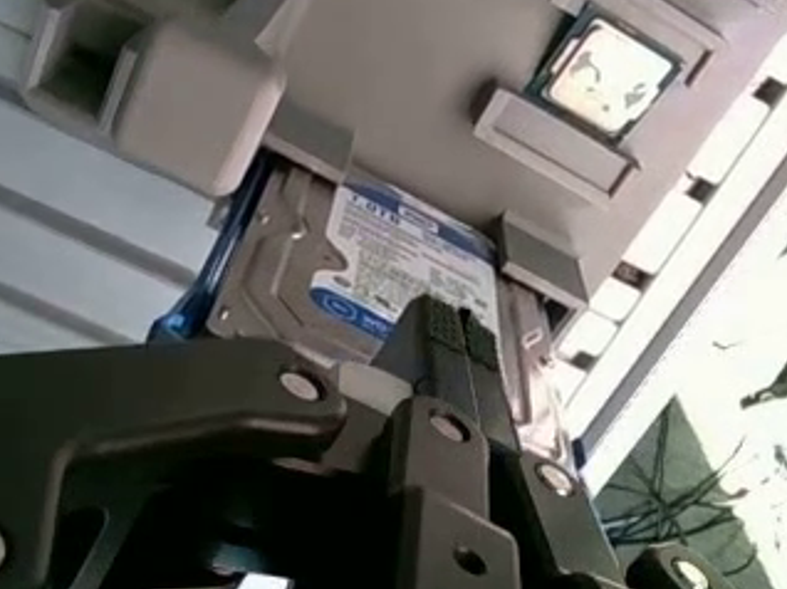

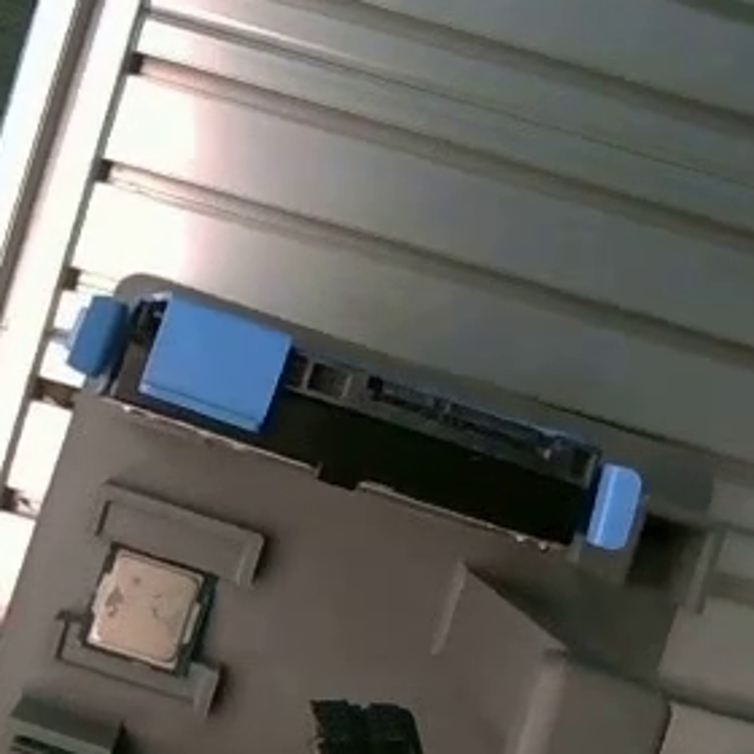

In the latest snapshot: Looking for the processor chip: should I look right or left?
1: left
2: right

1

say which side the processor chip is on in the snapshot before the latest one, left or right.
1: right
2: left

1

